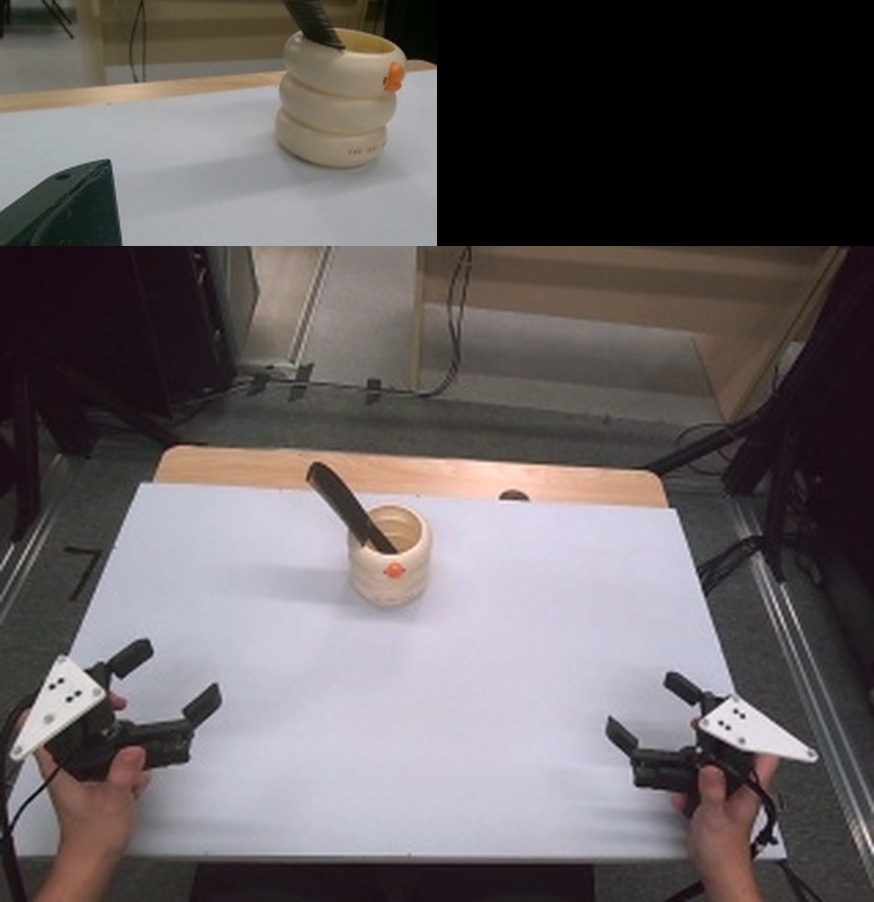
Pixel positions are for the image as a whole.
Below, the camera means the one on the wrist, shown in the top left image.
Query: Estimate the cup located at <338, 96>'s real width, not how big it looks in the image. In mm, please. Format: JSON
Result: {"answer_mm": 94}
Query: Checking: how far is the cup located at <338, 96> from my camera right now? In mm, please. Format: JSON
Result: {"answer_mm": 319}
